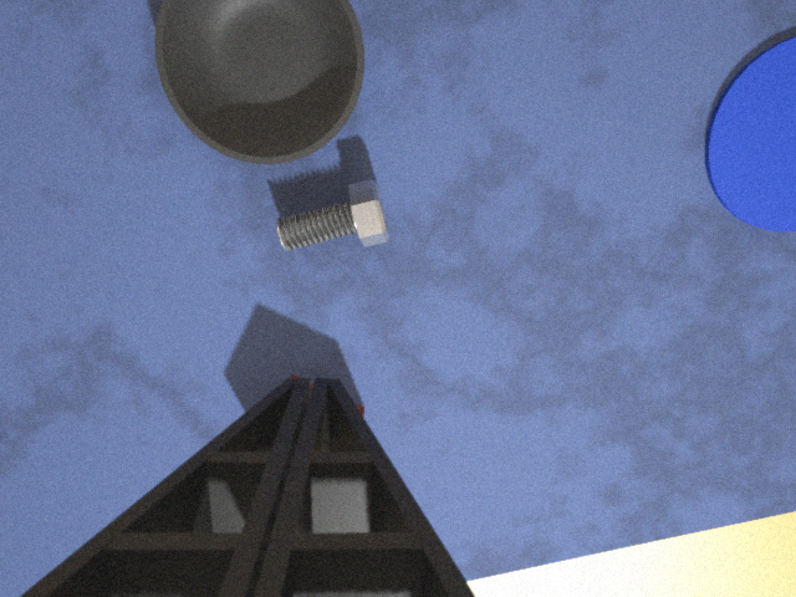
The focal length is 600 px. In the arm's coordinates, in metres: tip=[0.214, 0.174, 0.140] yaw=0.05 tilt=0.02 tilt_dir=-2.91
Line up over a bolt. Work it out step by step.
Bolt: pixel (338, 220)
Spot straight below the gripper: (360, 212)
Offset right in the image ≈ -0.010 m
Offset up in the image ≈ -0.004 m
Image right, in the arm's axes = (cos(yaw), sin(yaw)) = (cos(0.05), sin(0.05)) = (0.999, 0.050)
Image up, in the arm's axes = (-sin(yaw), cos(yaw)) = (-0.050, 0.999)
Move = offset right × image right + offset up × image up = -0.010 × (0.999, 0.050) + (-0.004) × (-0.050, 0.999) = (-0.010, -0.004) m
New position = tip + move = (0.214, 0.174) + (-0.010, -0.004) = (0.204, 0.170) m
Distance to move = √((-0.010)² + (-0.004)²) = 0.011 m
Already lined up (within 0.02 m)? 0.011 < 0.02, so yes
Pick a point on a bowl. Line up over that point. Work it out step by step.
Bowl: pixel (261, 72)
Spot straight below the gripper: (360, 212)
Offset right in the image ≈ -0.043 m
Offset up in the image ≈ 0.055 m
Image right, in the arm's axes = (cos(yaw), sin(yaw)) = (cos(0.05), sin(0.05)) = (0.999, 0.050)
Image up, in the arm's axes = (-sin(yaw), cos(yaw)) = (-0.050, 0.999)
Move = offset right × image right + offset up × image up = -0.043 × (0.999, 0.050) + 0.055 × (-0.050, 0.999) = (-0.046, 0.053) m
New position = tip + move = (0.214, 0.174) + (-0.046, 0.053) = (0.168, 0.227) m
Distance to move = √((-0.046)² + 0.053²) = 0.070 m
Already lined up (within 0.02 m)? 0.070 ≥ 0.02, so no
